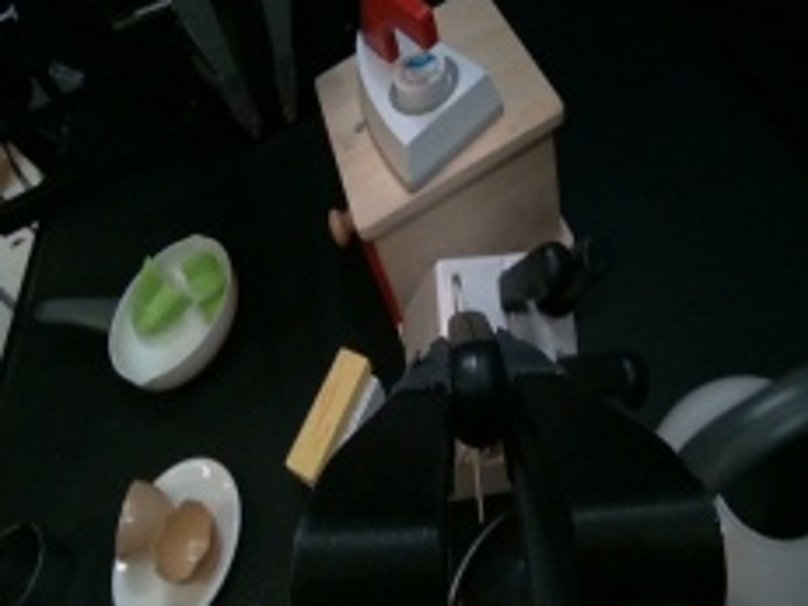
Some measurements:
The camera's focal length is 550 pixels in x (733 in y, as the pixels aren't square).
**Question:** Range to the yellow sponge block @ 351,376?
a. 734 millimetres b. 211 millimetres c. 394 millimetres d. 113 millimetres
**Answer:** c

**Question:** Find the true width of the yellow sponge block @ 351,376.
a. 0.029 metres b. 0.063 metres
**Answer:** a

